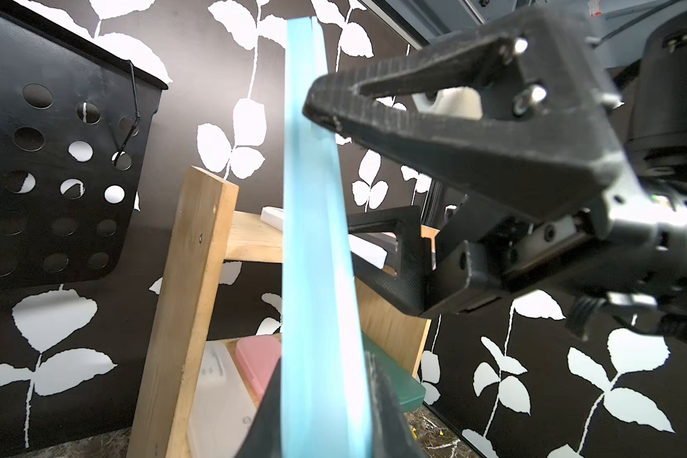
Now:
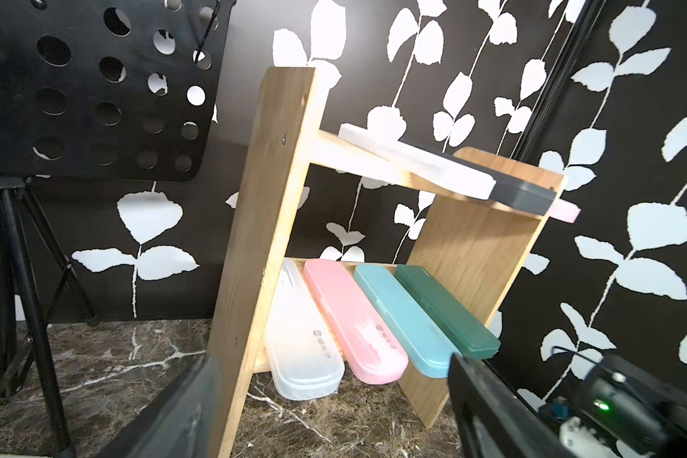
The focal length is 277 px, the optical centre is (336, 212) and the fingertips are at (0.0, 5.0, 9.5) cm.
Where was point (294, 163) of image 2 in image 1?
[209, 262]
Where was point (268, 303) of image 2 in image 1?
[190, 400]
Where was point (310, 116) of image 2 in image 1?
[222, 220]
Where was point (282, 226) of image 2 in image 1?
[199, 321]
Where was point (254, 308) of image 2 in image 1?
[174, 409]
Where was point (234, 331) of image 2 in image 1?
[154, 439]
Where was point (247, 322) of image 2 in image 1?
[167, 425]
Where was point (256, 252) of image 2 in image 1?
[176, 347]
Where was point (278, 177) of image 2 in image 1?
[195, 274]
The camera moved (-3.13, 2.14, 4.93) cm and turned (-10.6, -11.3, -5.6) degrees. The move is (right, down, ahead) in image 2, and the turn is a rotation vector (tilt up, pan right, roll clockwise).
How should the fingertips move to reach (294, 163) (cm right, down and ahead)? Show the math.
Same point in image 1: (209, 262)
Lens distortion: small, but non-square pixels can throw off triangulation
Estimated depth: about 21.8 cm
Right of the camera: about -3.3 cm
Down from the camera: about -3.6 cm
From the fingertips = (right, down, depth) - fingertips = (-3.3, -3.6, 21.8) - (0.0, 5.0, 9.5) = (-3.3, -8.6, 12.3) cm
Is that point where the fingertips would close? no
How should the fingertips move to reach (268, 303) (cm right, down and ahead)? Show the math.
Same point in image 1: (190, 400)
Lens distortion: small
Without the rotation = (190, 400) rotated by (10.6, 11.3, 5.6) degrees = (251, 312)
Disparity in x = 251 - 268 = -17 px
Pixels from centre = 251 - 336 = -85 px
Depth = (focal length * move right - pixels from centre * move ahead) / disparity = (277 * (-3.13) - (-85) * 4.93) / (-17) = (-867.01 - (-419.05)) / (-17) = -447.96 / (-17) = 26.4 cm
Right of the camera: about -6.5 cm
Down from the camera: about 8.2 cm
From the fingertips = (right, down, depth) - fingertips = (-6.5, 8.2, 26.4) - (0.0, 5.0, 9.5) = (-6.5, 3.2, 16.9) cm
Is that point where the fingertips would close? no
